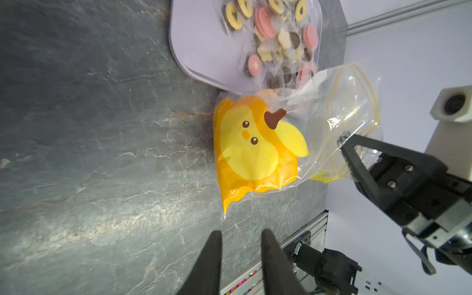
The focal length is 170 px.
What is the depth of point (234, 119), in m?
0.173
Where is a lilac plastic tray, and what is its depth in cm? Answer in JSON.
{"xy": [207, 51], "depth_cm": 20.5}
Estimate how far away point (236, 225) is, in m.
0.285
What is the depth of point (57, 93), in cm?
12.3
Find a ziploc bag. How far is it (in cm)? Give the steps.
Position in the image: (282, 131)
Endpoints: (215, 156), (379, 118)
Apparent span = √((379 − 215)² + (156 − 118)²) = 168 px
Physical span ≈ 16.8 cm
Distance = focal length × physical span ÷ apparent span = 170 × 16.8 ÷ 168 = 17.0 cm
